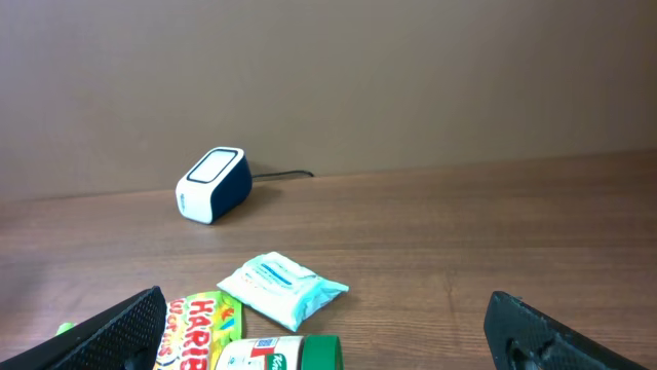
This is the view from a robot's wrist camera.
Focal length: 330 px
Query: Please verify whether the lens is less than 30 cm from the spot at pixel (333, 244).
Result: no
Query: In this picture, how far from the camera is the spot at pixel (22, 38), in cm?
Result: 59.2 cm
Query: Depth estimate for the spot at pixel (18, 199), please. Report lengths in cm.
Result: 77.4 cm
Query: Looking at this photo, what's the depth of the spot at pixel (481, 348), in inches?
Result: 10.8 in
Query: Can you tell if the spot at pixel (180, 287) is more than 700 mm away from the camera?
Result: no
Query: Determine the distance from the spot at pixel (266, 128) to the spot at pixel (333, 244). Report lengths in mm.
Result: 278 mm
